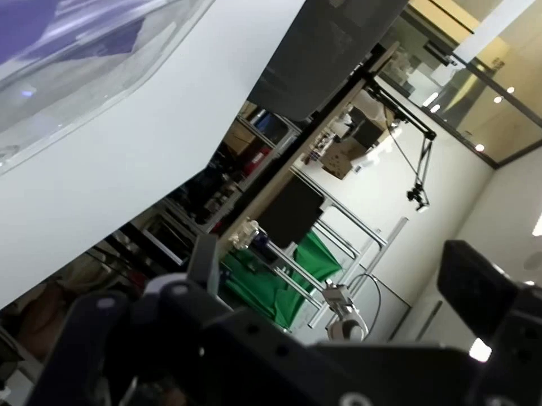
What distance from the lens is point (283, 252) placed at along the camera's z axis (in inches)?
113.68

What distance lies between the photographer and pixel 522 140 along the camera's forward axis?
4.945 metres

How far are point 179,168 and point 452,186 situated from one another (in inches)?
197.71

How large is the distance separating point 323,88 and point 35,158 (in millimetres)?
551

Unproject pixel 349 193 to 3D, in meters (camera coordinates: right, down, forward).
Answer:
(0.860, -0.102, 4.585)

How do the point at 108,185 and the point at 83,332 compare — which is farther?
the point at 108,185

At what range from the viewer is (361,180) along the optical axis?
4611 mm

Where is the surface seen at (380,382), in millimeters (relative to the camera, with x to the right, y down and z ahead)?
(22, 37, 85)

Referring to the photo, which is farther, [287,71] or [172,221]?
[172,221]

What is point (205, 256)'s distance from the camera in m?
0.136

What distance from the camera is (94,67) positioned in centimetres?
27.2

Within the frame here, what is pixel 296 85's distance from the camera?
0.731 meters

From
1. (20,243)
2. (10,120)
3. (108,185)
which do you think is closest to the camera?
(10,120)

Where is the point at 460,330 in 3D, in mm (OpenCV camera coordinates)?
(1538, 1042, 3433)

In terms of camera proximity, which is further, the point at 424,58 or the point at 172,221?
the point at 424,58

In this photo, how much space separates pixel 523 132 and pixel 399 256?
2.038 meters

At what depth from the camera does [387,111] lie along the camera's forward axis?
215.9 centimetres

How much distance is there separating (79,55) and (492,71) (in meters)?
5.338

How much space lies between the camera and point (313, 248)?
12.586 feet

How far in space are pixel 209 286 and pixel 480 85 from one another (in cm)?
551.4

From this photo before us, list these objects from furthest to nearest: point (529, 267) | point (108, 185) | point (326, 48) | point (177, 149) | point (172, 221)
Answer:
point (529, 267), point (172, 221), point (326, 48), point (177, 149), point (108, 185)

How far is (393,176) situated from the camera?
4641mm

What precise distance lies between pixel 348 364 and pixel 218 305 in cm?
3.5
